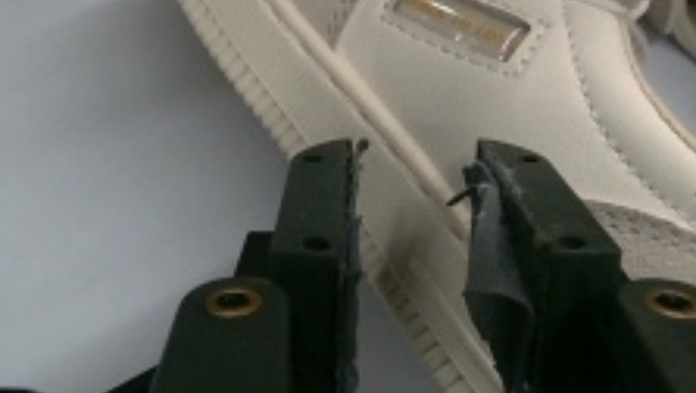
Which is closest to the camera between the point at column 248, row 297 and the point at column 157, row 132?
The point at column 248, row 297
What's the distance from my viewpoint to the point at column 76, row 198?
16.9 centimetres
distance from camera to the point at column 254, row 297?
7.1 centimetres
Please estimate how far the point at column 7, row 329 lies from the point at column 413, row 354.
9.1 centimetres
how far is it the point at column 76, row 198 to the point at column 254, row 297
11.3 centimetres
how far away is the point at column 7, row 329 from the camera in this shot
14.9 centimetres
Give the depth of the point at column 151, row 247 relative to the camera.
16.5 centimetres
